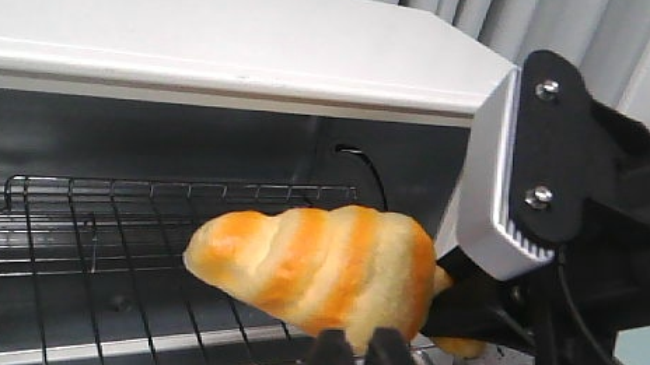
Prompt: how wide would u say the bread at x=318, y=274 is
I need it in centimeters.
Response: 6.2

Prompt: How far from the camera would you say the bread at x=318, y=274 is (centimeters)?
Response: 30.9

